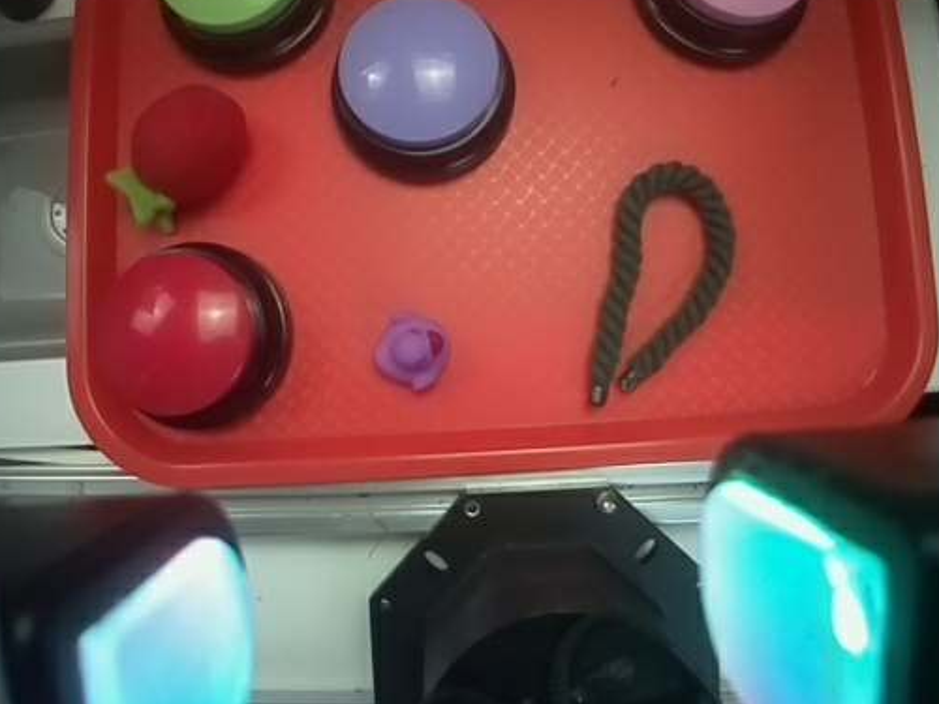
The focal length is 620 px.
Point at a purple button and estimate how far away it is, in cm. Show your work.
Position in the image: (423, 81)
Opposite edges: (337, 64), (506, 87)
Span in the image = sqrt((506 - 337)^2 + (87 - 64)^2) = 171 px
Actual span: about 7.5 cm
Distance = focal length * actual span / span in the image = 620 * 7.5 / 171 = 27.2 cm
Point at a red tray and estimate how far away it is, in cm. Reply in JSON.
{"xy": [517, 415], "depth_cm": 28.8}
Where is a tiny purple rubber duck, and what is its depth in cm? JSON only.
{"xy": [412, 352], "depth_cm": 26.8}
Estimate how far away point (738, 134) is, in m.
0.30
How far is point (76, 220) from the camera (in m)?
0.27
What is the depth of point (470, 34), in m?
0.26
